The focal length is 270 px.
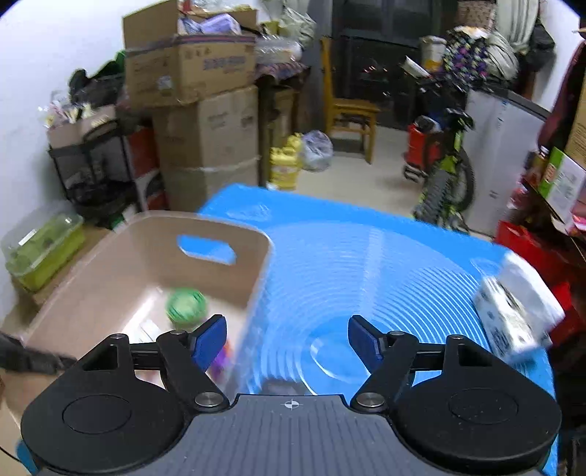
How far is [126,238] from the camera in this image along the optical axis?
296mm

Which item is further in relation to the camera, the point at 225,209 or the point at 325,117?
the point at 325,117

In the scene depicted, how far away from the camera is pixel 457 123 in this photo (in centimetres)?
68.0

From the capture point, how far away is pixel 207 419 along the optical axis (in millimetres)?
50

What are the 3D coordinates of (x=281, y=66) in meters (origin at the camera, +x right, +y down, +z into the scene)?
(-0.046, -0.878, 1.024)

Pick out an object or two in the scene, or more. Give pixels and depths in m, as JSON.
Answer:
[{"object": "bin", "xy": [154, 256], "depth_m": 0.338}, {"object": "white printed box", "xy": [513, 315], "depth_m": 0.274}]

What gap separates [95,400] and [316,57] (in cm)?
210.5

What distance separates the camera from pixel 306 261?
1.394 feet

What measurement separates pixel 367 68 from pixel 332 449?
3.177m

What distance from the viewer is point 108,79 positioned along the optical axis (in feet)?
2.300

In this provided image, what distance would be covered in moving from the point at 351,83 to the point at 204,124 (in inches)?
95.15

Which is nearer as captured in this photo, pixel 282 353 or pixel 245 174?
pixel 282 353

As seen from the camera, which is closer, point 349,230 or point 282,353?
point 282,353

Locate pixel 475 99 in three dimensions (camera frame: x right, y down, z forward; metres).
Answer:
(1.094, -0.949, 1.142)

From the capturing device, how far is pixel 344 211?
534mm

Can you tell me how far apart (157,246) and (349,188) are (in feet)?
4.573

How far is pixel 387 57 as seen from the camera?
7.105ft

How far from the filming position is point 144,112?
83.2cm
